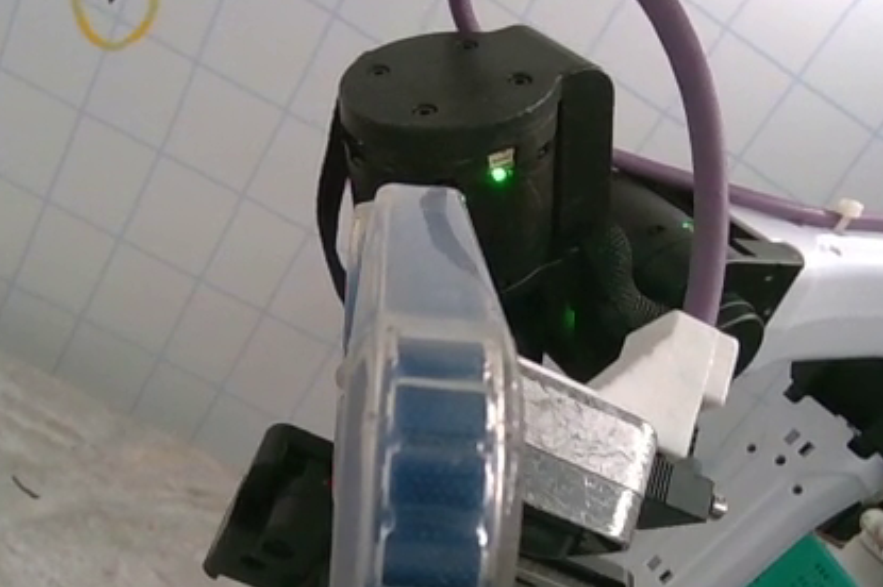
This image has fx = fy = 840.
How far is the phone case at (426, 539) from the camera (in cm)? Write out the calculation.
Real span: about 1.3 cm
Opposite edges: (332, 535), (517, 544)
Span in pixels = sqrt((517 - 332)^2 + (544 - 535)^2) = 185 px
Distance = focal length * real span / span in pixels = 840 * 1.3 / 185 = 5.9 cm
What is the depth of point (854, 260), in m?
0.33
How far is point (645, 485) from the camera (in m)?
0.15
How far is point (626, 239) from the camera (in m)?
0.27
